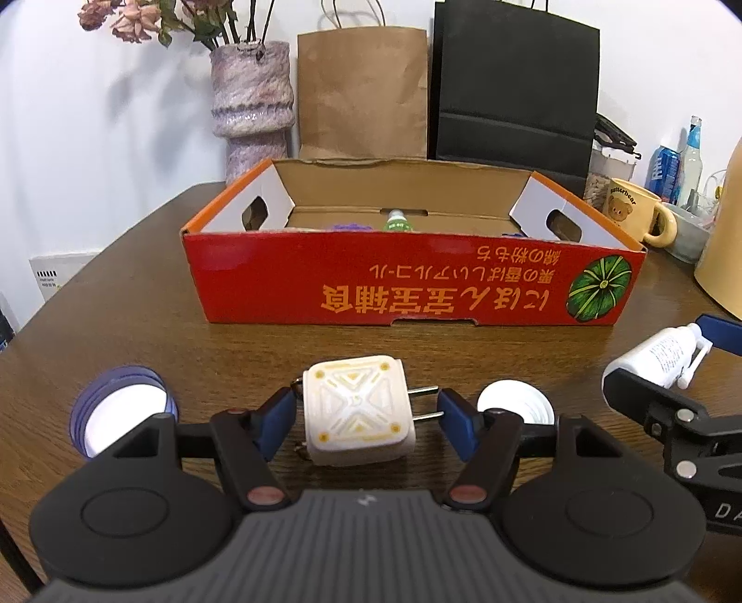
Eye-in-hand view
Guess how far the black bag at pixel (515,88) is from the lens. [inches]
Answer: about 15.2 inches
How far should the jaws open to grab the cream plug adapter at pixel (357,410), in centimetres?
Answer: about 4.2 centimetres
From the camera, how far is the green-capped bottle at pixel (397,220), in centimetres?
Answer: about 32.1 centimetres
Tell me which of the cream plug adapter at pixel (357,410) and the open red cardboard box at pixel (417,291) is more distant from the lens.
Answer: the open red cardboard box
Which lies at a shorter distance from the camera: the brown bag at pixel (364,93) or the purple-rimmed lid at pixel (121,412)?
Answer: the purple-rimmed lid
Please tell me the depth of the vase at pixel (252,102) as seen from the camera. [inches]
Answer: about 16.0 inches
